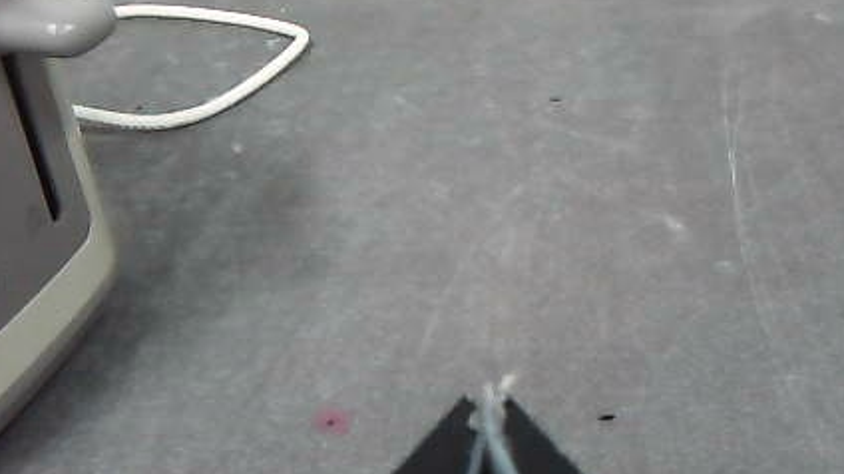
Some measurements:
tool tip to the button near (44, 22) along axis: 134 millimeters.
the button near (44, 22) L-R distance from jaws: Left: 123 millimeters.
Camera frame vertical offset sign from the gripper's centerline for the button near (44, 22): Up.
